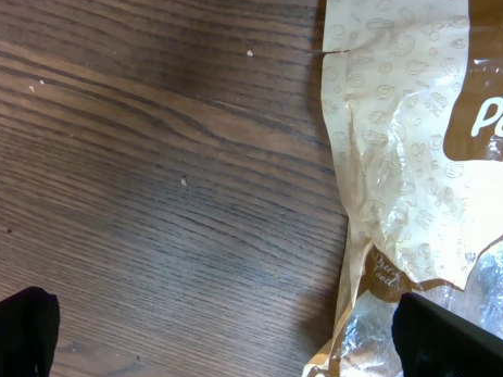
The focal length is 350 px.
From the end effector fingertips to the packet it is 10.4 centimeters.
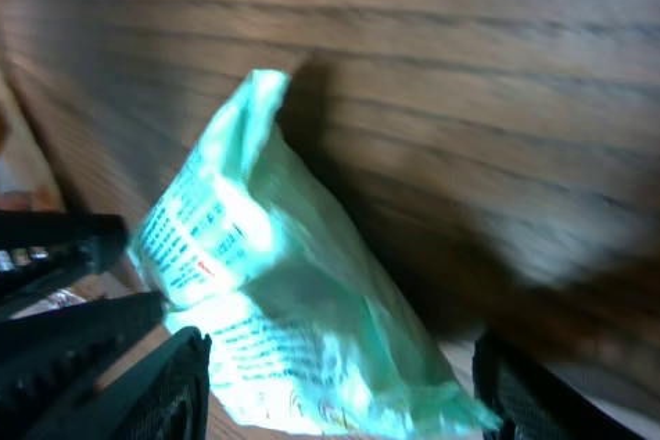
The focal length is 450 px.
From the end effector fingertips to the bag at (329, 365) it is 0.6 centimeters.
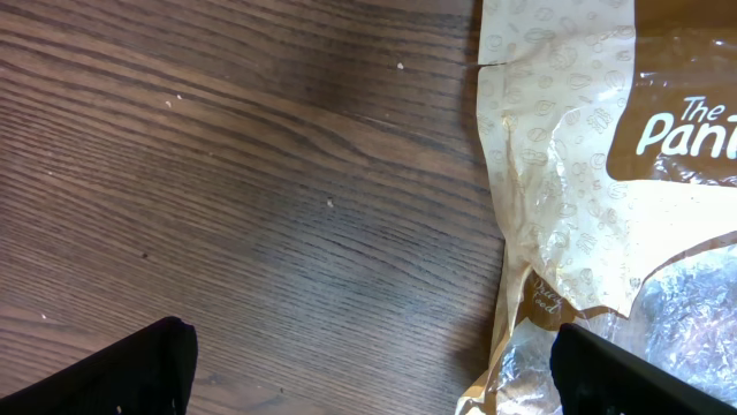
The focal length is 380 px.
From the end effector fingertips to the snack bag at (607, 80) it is 10.2 centimeters.
